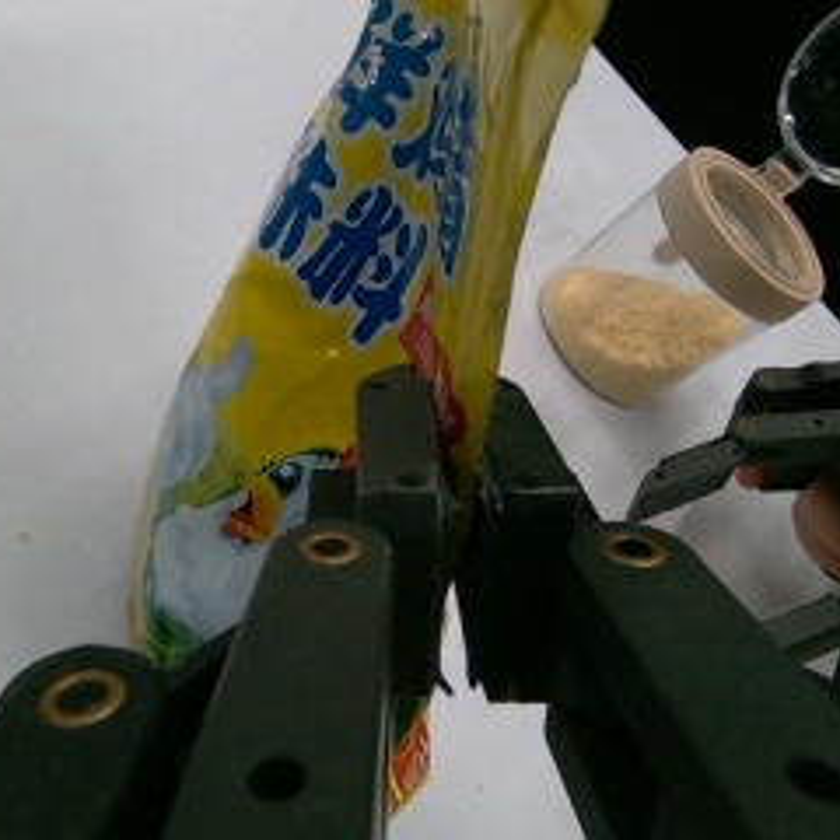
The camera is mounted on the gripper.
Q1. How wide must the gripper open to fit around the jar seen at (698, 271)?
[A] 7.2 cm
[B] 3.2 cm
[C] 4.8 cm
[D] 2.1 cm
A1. [A]

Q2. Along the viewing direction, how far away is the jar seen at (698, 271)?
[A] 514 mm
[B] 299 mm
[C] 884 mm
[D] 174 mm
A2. [B]

